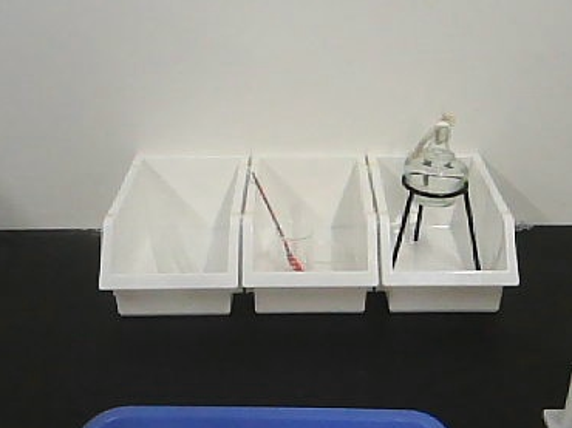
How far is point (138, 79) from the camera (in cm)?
98.6
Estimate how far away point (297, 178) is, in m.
1.039
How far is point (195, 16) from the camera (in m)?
0.955
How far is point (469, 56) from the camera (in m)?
0.982
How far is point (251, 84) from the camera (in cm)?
99.6
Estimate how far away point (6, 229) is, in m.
1.078
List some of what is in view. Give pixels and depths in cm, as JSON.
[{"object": "small beaker in bin", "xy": [280, 260], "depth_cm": 98.7}, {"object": "glass alcohol lamp", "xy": [435, 175], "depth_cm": 93.7}]
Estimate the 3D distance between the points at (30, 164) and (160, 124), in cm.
19.4
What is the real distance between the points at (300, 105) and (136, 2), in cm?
24.5
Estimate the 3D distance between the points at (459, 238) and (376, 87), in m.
0.239
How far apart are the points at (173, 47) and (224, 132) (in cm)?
13.1
